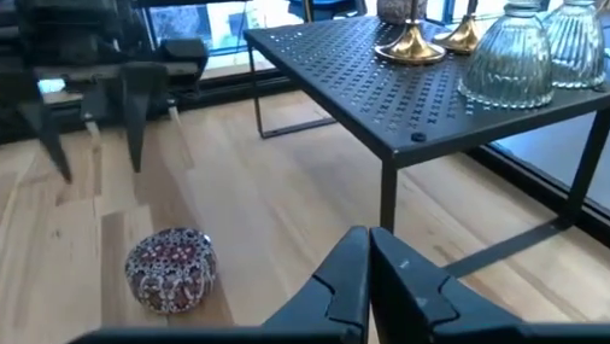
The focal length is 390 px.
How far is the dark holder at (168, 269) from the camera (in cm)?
30.1
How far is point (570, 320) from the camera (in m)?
0.286
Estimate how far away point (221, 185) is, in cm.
43.1
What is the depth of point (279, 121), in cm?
56.3
